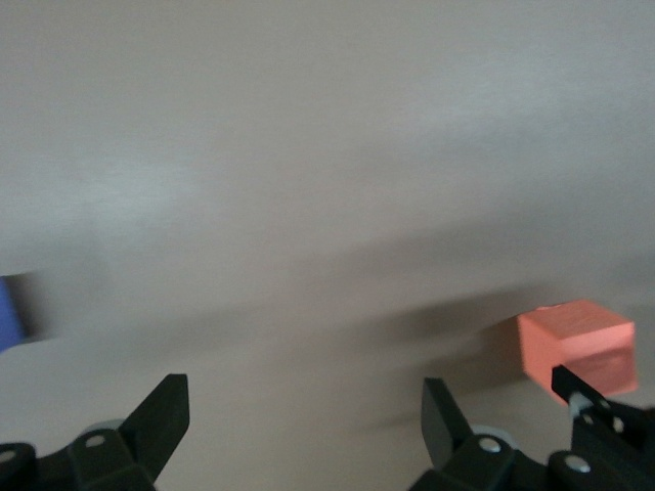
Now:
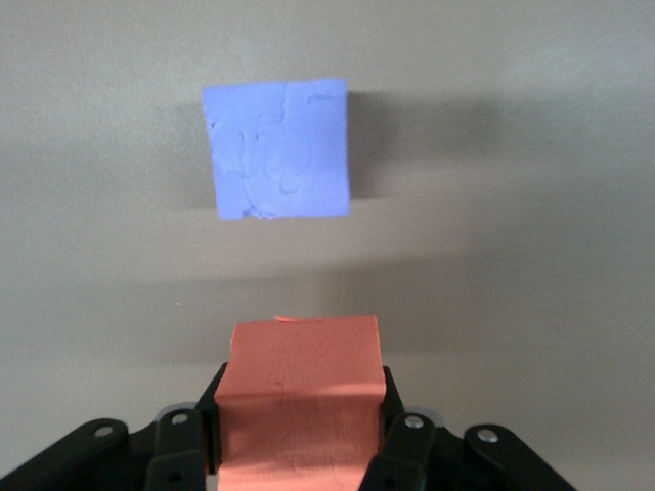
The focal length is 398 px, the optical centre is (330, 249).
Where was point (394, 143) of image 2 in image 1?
[45, 303]
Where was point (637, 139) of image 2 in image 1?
[202, 276]
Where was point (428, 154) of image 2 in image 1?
[70, 306]
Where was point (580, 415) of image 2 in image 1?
[250, 464]
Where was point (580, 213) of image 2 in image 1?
[186, 326]
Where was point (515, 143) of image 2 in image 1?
[124, 290]
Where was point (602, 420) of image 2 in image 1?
[267, 465]
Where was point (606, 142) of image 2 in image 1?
[183, 280]
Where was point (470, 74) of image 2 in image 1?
[79, 255]
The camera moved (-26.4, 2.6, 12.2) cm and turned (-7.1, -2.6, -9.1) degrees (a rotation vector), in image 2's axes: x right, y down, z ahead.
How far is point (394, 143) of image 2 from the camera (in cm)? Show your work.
Match in image 1: (45, 303)
Lens distortion: small
Corrected for the turn = (45, 303) rotated by (7.1, 2.6, 9.1) degrees = (71, 210)
Disparity in x = 71 - 394 = -323 px
Pixels from centre = 71 - 330 = -259 px
Depth = (focal length × move right - pixels from centre × move ahead) / disparity = (398 × (-26.4) - (-259) × 12.2) / (-323) = (-10507.2 - (-3159.8)) / (-323) = -7347.4 / (-323) = 22.7 cm
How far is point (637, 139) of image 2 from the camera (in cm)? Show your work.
Match in image 1: (202, 276)
Lens distortion: small
Corrected for the turn = (202, 276) rotated by (7.1, 2.6, 9.1) degrees = (223, 208)
Disparity in x = 223 - 637 = -414 px
Pixels from centre = 223 - 330 = -107 px
Depth = (focal length × move right - pixels from centre × move ahead) / disparity = (398 × (-26.4) - (-107) × 12.2) / (-414) = (-10507.2 - (-1305.4)) / (-414) = -9201.8 / (-414) = 22.2 cm
